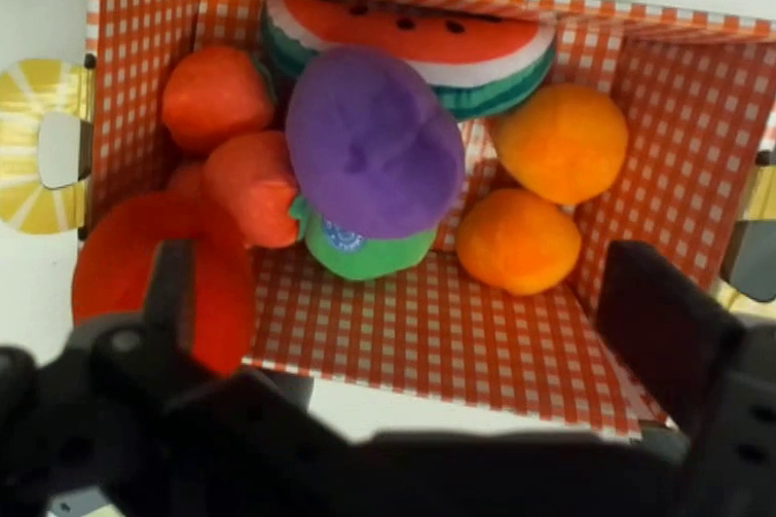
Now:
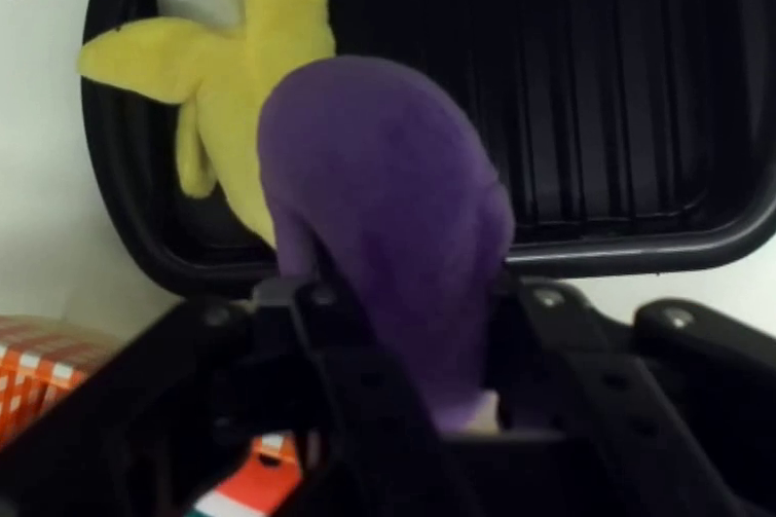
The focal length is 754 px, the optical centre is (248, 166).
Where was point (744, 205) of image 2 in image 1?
out of view
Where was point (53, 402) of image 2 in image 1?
on the gripper
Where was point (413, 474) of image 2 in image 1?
on the gripper
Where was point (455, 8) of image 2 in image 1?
out of view
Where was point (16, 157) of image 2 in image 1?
out of view
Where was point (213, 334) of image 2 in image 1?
on the gripper
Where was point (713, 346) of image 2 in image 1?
on the gripper
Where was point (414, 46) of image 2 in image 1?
out of view
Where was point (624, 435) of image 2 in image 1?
on the gripper
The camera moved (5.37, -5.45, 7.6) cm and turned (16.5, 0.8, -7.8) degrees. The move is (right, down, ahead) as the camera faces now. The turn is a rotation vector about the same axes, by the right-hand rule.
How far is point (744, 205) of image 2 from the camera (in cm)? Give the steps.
Match in image 1: out of view, so can't triangulate
Estimated depth ≈ 25.5 cm
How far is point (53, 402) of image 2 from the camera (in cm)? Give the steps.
Match in image 1: it moves with the camera, so can't triangulate
Estimated depth ≈ 10.0 cm
